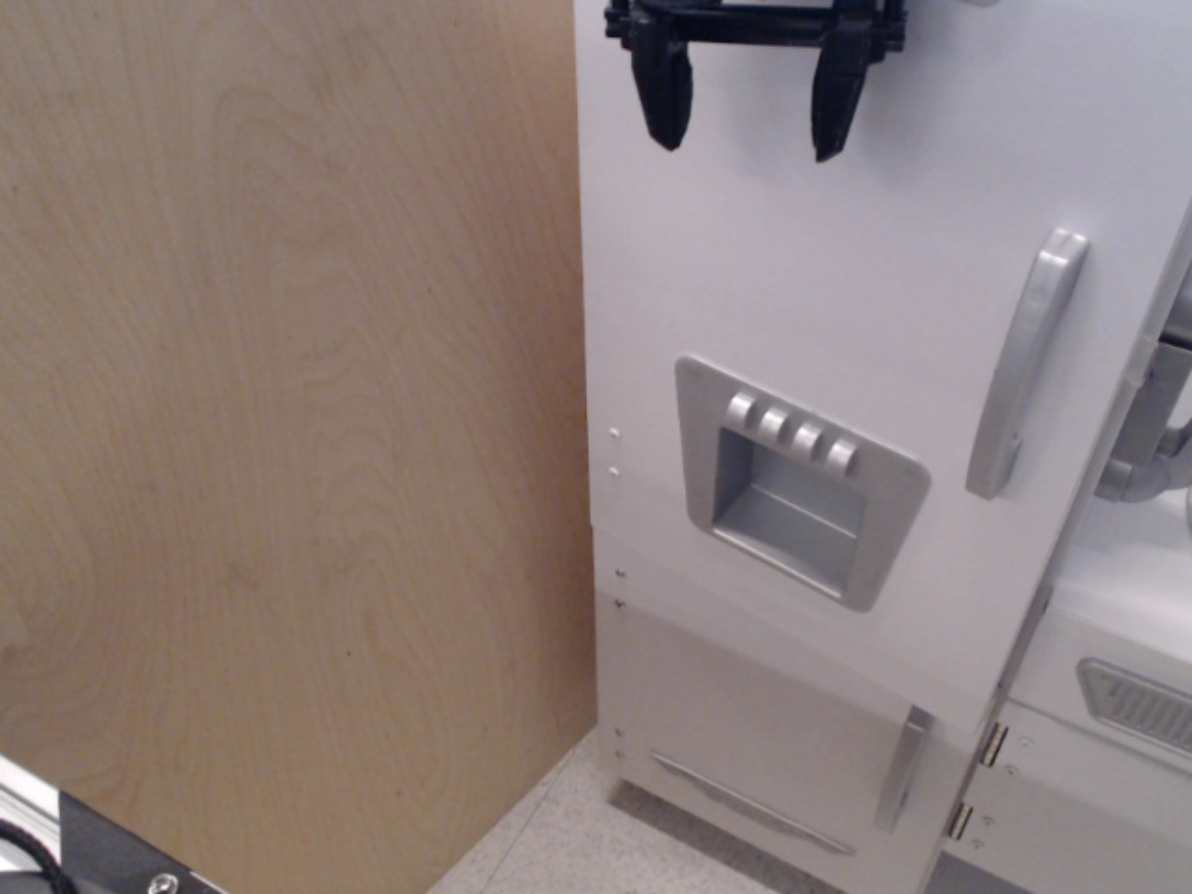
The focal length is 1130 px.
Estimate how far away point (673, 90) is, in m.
0.40
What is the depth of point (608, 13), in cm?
39.0
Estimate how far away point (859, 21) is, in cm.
36.1
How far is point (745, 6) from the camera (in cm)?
38.3
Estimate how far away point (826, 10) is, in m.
0.38
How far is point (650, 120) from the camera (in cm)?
40.5
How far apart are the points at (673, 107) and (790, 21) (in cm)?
5.0
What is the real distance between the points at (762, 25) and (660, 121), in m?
0.05
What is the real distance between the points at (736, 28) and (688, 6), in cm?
1.9
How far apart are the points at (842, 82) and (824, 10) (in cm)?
2.6
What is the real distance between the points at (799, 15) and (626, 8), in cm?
6.0
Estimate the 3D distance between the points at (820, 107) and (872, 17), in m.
0.03
